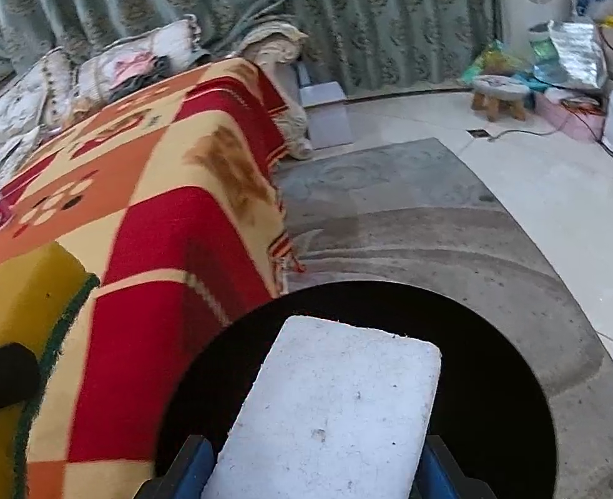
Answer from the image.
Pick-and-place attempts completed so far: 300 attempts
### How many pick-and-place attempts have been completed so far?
So far, 300 attempts have been completed.

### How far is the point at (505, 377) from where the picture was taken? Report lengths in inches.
6.9 inches

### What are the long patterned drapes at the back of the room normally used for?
Covering windows and blocking light

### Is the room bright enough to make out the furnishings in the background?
Yes, it's well lit

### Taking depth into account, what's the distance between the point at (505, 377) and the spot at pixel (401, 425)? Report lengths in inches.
4.6 inches

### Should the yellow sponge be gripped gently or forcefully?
Gently

